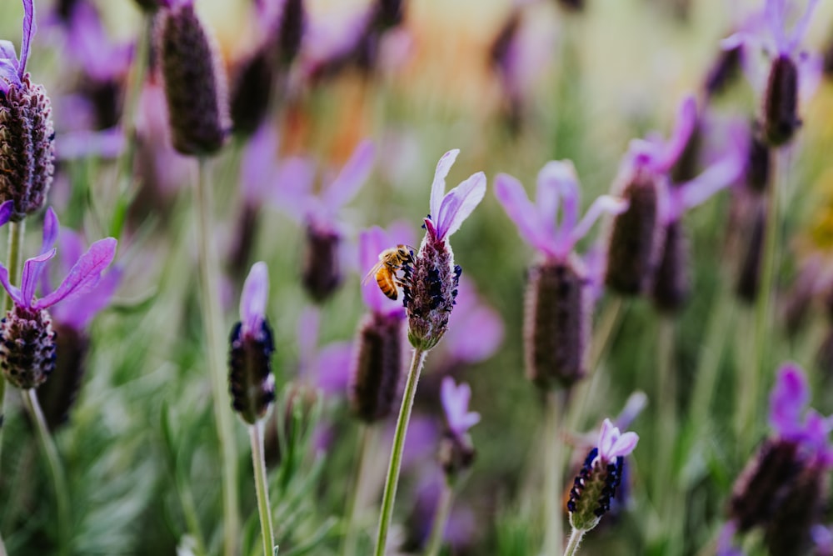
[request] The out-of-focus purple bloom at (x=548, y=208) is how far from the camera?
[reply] Around 33.3 cm
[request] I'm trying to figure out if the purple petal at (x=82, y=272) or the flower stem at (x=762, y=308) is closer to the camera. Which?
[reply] The purple petal
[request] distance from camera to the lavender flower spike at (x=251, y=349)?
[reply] Around 26.5 cm
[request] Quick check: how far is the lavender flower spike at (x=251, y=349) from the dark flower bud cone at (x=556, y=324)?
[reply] Around 8.1 cm
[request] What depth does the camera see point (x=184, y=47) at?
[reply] Around 30.6 cm
